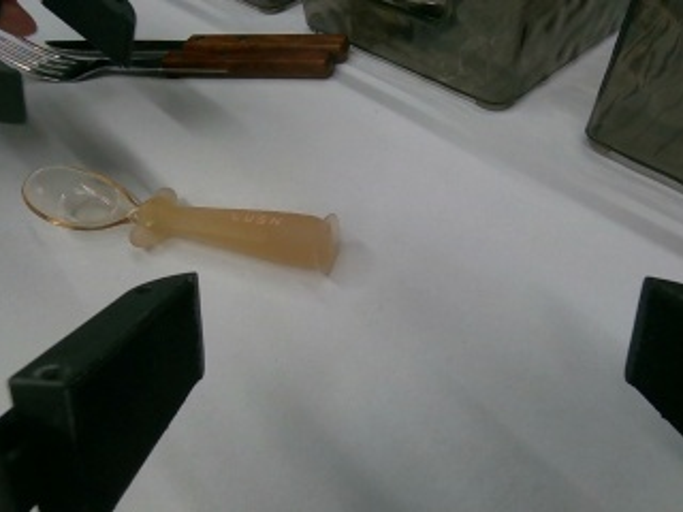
Report the point-to-point distance between the surface at (573, 146) and the surface at (334, 380). Give it in cm. Tell me briefly.
Around 14.2 centimetres, point to point.

Report the point-to-point distance between the surface at (470, 286) and the surface at (186, 67). Give it in cm. Tell me briefly.
Around 20.4 centimetres, point to point.

Report the point-to-point distance between the surface at (570, 124) and the surface at (413, 417). Give it in cm. Tell me briefly.
Around 15.1 centimetres, point to point.

